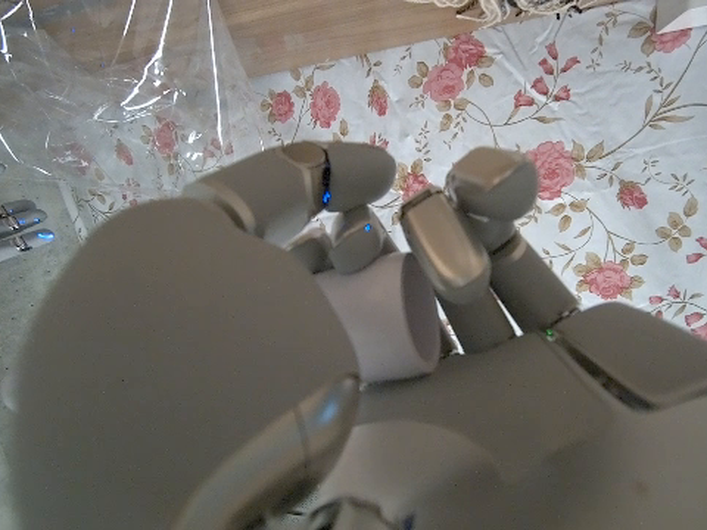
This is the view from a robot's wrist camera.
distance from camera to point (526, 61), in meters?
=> ~0.45m.
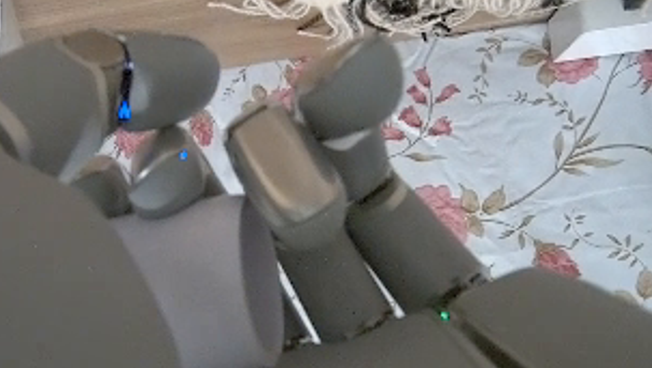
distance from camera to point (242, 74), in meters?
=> ~0.59m.
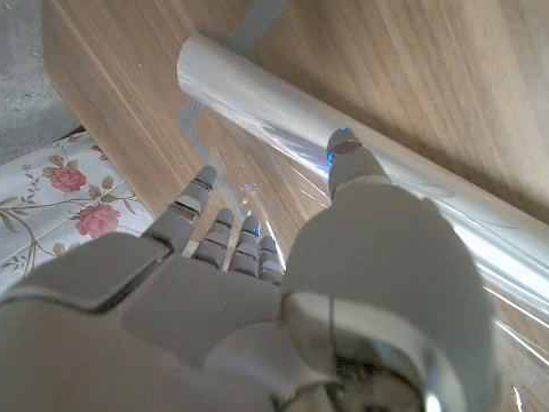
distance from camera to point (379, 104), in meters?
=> ~0.18m.
